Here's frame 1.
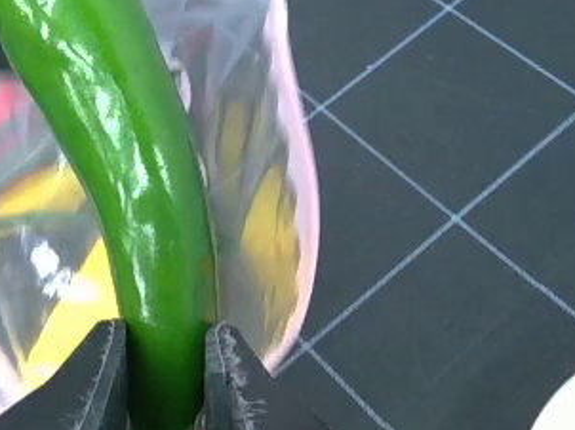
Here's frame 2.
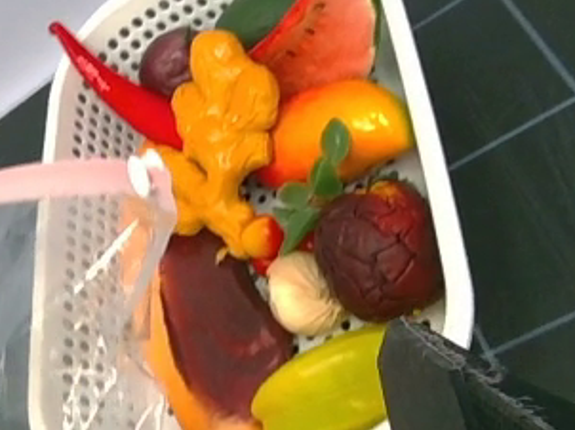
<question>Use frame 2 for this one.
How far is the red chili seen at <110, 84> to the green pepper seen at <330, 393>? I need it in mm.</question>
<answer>I get 269 millimeters.</answer>
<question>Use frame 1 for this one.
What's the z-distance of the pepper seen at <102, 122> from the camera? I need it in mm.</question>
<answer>I'd estimate 134 millimeters.</answer>
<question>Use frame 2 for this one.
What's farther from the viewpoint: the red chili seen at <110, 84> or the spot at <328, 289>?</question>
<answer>That would be the red chili seen at <110, 84>.</answer>
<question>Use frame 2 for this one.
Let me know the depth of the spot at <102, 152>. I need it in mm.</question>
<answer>About 513 millimeters.</answer>
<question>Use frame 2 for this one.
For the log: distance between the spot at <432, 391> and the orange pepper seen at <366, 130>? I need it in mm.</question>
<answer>Around 290 millimeters.</answer>
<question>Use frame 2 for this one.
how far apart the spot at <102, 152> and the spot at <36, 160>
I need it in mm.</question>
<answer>Close to 139 millimeters.</answer>
